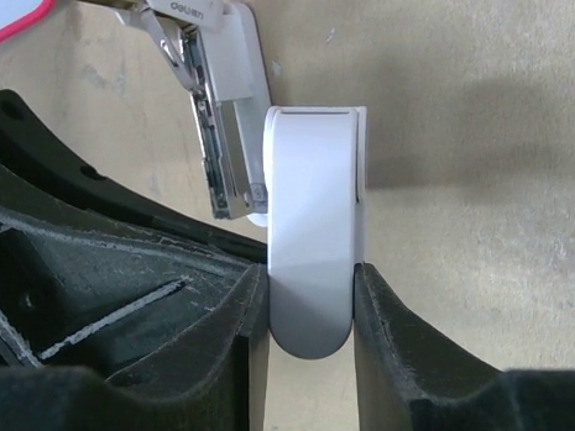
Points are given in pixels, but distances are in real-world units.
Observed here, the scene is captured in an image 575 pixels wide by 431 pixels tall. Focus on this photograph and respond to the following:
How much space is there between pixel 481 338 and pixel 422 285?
0.031 m

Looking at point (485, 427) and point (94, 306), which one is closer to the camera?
point (485, 427)

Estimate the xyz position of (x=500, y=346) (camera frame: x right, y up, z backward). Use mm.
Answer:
(79, -49, -194)

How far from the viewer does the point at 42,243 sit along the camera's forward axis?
16.2 centimetres

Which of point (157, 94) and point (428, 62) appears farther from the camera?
point (157, 94)

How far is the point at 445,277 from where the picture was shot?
0.204 m

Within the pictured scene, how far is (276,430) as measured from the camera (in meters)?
0.331

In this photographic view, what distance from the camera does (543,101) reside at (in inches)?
6.29

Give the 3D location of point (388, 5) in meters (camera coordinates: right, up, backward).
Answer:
(0.037, 0.076, -0.192)

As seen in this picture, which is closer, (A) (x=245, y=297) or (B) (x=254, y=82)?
(A) (x=245, y=297)

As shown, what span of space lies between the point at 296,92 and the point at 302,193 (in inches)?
4.46

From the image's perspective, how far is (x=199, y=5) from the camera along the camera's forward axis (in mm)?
225

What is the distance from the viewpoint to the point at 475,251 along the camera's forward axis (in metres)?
0.192

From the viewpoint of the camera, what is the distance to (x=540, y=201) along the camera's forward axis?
0.169 m

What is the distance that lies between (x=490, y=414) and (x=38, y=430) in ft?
0.102

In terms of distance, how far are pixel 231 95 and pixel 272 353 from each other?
0.152 m

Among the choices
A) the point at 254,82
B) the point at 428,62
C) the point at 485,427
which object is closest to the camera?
the point at 485,427

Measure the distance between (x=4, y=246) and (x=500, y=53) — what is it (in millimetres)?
163

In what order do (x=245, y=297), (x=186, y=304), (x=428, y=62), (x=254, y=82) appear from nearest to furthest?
(x=245, y=297)
(x=186, y=304)
(x=428, y=62)
(x=254, y=82)

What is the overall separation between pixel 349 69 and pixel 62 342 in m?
0.142

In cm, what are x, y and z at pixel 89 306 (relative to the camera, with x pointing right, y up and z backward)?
(-6.1, -2.8, -16.8)

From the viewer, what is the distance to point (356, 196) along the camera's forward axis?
13.9 centimetres

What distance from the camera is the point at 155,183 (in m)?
0.359
